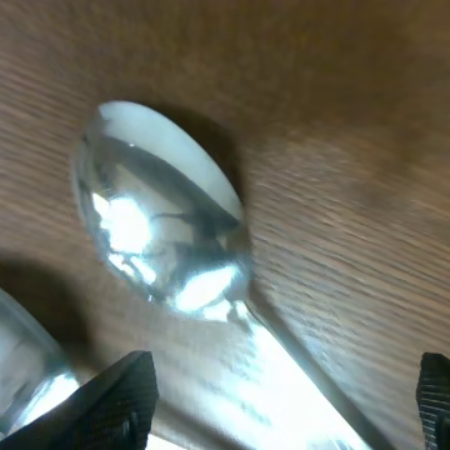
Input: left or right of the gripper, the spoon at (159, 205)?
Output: left
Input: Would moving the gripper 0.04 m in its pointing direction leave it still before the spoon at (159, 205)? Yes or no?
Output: No.
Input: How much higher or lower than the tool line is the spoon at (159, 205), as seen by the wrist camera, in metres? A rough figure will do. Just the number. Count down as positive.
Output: -0.03
